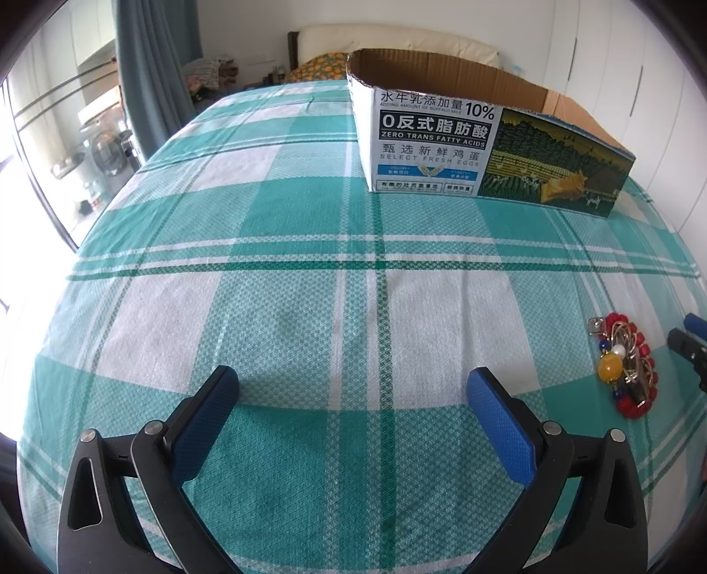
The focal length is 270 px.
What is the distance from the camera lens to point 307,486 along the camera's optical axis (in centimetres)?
8.5

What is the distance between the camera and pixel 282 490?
0.08 metres

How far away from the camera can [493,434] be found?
78 mm

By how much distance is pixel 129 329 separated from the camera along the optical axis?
124mm

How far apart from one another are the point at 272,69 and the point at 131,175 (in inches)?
56.57

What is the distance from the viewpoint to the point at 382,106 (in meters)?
0.14

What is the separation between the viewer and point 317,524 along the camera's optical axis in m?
0.08

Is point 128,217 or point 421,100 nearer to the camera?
point 421,100

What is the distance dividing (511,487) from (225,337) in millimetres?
152

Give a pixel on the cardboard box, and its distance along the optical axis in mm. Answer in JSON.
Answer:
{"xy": [486, 146], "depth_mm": 155}

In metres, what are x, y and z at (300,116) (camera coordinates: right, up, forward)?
(-0.069, 0.239, 0.311)

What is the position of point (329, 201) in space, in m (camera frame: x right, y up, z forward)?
(-0.015, 0.065, 0.187)

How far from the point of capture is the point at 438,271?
0.15 m

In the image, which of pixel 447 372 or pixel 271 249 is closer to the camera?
pixel 447 372

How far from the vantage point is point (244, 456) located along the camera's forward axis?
0.09 meters

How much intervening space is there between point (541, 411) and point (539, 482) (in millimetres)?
73

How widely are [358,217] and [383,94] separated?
0.08m
